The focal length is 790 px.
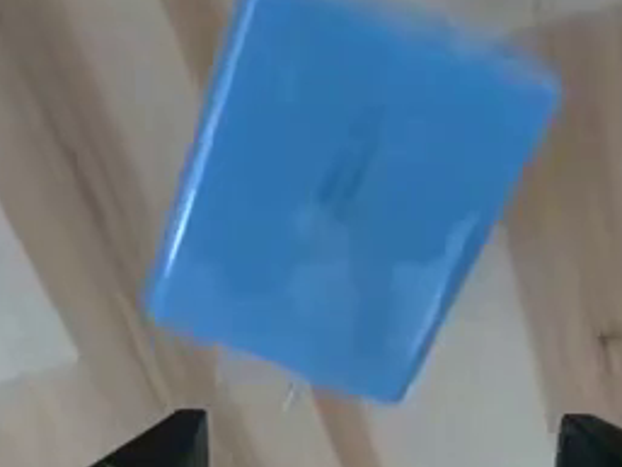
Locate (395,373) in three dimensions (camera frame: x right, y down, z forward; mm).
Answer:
(13, 21, 118)

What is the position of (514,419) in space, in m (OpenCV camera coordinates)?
(0.040, 0.036, 0.151)

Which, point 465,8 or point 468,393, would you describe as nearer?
point 465,8

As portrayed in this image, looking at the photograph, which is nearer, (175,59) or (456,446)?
(175,59)

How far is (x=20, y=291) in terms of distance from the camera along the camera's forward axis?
150mm

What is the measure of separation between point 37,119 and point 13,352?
49 millimetres

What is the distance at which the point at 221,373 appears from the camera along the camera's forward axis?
15.3 centimetres

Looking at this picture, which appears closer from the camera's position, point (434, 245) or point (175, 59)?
point (434, 245)

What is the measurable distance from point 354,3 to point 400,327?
0.045 m

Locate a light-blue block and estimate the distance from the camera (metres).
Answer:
[347,177], 0.108 metres

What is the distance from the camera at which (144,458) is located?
0.282 feet

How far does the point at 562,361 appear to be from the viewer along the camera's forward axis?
5.70 inches

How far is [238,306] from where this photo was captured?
11.6 centimetres

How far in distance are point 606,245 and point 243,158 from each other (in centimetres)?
6.7

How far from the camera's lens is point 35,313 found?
5.99 inches

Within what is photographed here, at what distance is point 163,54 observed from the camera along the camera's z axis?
0.131m

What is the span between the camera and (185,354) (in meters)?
0.153

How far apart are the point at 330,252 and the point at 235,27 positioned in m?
0.032
